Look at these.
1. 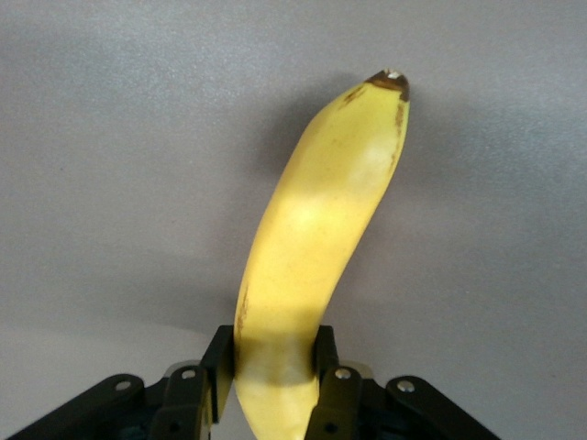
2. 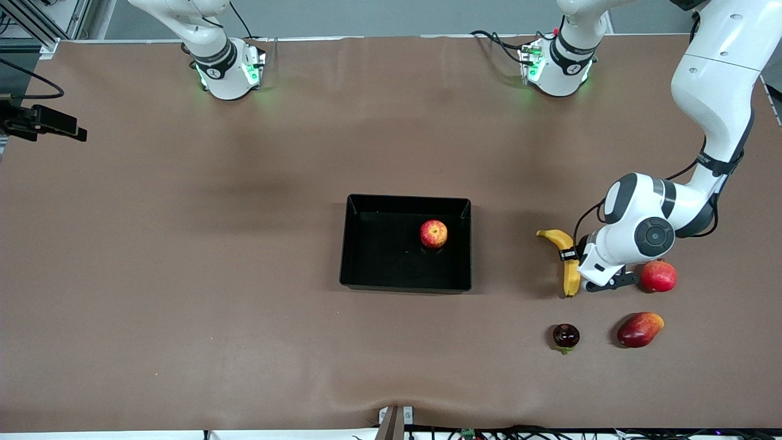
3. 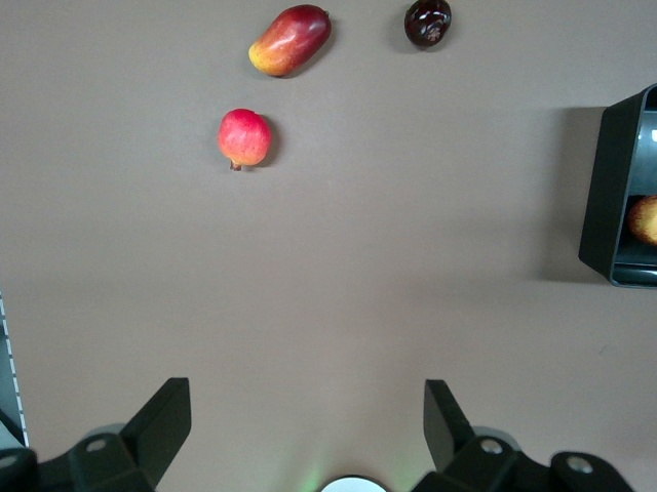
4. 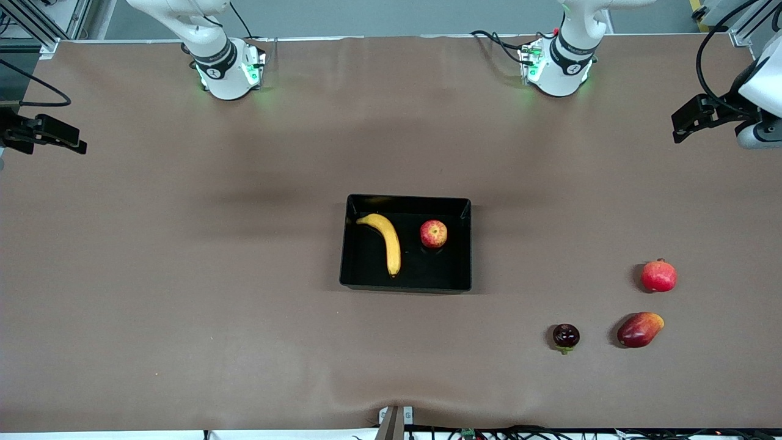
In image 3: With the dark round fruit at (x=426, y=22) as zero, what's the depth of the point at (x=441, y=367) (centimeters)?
My estimate is 13.8 cm.
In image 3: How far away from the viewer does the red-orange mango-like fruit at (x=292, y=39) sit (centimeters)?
About 52.9 cm from the camera.
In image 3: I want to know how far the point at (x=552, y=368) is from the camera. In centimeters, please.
Maybe 62.8 cm.
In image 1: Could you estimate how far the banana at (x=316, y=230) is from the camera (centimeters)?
Roughly 12.3 cm.
